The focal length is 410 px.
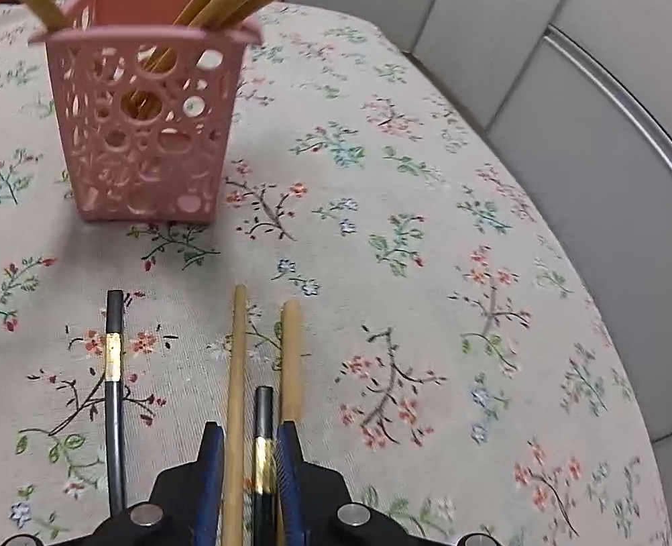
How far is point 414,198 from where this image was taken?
25.0cm

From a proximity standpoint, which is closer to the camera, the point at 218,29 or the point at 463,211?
the point at 218,29

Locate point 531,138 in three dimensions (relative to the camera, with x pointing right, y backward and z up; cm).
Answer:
(41.5, -76.5, 28.7)

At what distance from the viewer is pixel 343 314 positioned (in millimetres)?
183

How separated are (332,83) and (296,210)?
154mm

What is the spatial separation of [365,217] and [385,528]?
17.6 cm

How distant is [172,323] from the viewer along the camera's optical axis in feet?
0.506

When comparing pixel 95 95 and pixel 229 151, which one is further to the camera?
pixel 229 151

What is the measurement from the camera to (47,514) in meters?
0.096

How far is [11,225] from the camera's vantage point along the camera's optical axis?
152 mm

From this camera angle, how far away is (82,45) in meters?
0.099

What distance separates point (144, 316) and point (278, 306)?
0.056 meters

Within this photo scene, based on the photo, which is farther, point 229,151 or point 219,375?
point 229,151

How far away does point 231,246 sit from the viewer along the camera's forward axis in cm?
18.5

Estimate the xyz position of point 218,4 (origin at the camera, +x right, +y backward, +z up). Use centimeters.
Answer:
(-3.0, -10.3, 8.4)

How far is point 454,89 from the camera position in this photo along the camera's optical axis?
0.953 m

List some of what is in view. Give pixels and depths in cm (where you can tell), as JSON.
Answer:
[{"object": "pink perforated holder", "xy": [143, 114], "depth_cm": 13.3}, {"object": "black gold-banded chopstick", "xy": [261, 449], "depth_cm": 13.4}, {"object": "pale wooden chopstick", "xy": [233, 428]}]

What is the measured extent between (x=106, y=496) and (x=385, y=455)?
0.106 m
